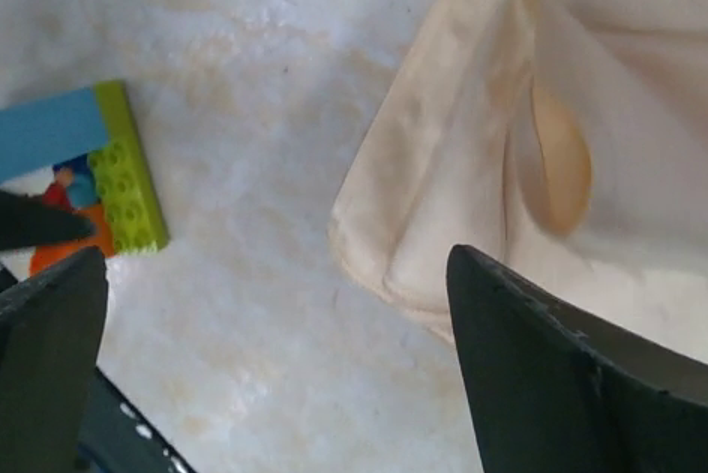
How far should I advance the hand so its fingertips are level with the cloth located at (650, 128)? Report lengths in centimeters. 8.5 centimeters
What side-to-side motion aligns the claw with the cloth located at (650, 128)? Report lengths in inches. Right by 5.4 inches
